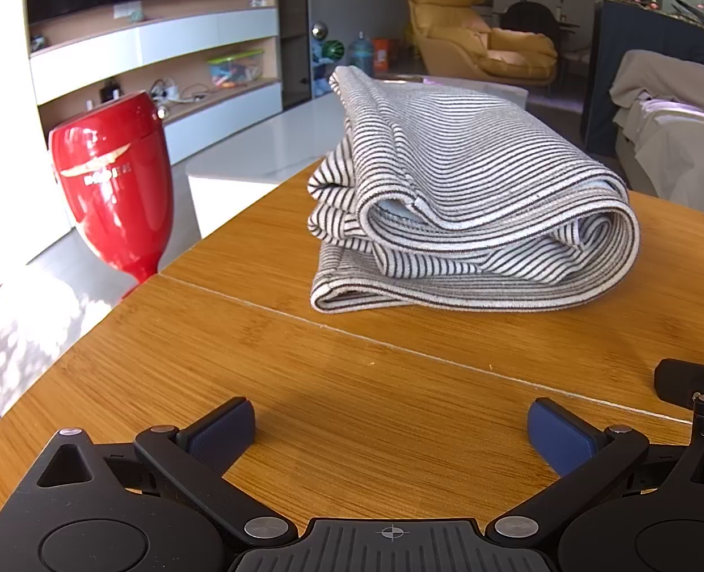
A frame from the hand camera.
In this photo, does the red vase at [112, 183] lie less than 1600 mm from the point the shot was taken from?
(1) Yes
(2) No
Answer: (1)
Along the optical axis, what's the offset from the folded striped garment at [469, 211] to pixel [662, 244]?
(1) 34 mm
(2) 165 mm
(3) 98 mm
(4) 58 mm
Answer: (4)
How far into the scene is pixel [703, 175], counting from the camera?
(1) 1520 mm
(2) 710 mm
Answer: (2)
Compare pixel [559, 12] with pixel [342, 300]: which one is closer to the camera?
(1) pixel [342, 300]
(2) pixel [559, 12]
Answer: (1)
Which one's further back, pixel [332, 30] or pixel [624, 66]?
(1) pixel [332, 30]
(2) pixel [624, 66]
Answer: (1)
